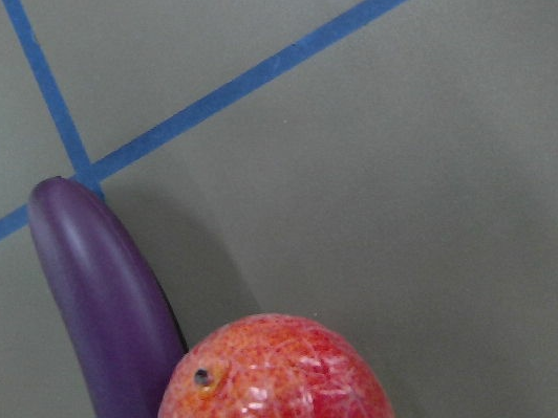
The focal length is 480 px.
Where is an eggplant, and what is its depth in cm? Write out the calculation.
Location: (125, 334)
Edges: (60, 313), (155, 278)
Span in the image = √((155 − 60)² + (313 − 278)²) = 101 px
Real span ≈ 4.2 cm
Distance from the camera = focal length × real span / span in the image = 480 × 4.2 / 101 = 20.0 cm
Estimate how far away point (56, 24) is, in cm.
26.2
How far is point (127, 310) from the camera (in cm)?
19.4
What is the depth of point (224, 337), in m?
0.16
